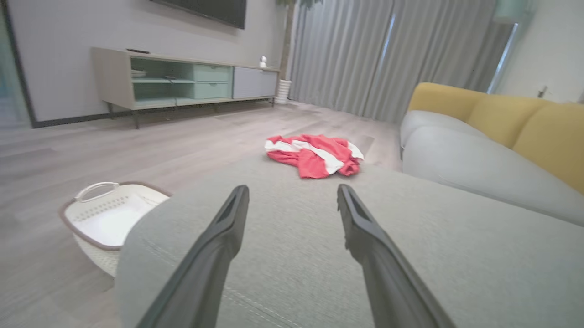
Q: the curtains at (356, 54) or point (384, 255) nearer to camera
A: point (384, 255)
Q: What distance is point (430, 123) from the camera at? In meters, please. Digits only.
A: 1.690
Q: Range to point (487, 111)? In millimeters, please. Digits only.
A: 1924
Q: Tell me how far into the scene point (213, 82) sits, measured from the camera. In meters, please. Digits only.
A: 2.037
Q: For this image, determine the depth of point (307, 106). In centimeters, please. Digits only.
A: 369.6
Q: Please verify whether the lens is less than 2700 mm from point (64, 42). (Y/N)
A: Y
